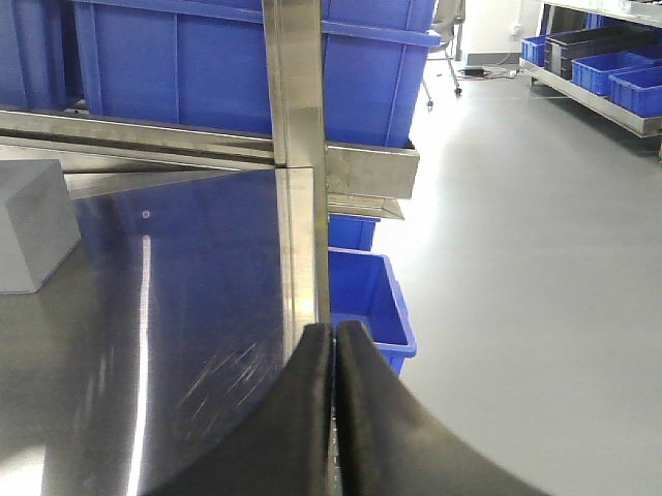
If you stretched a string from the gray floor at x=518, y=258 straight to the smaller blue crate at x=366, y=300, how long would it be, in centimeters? 88 centimeters
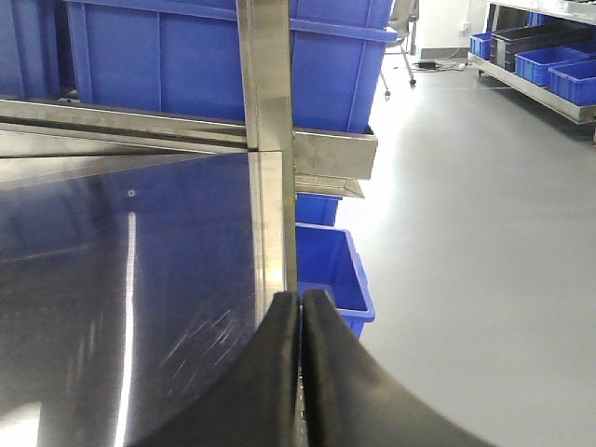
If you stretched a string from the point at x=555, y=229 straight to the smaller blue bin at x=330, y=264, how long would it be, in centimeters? 118 centimeters
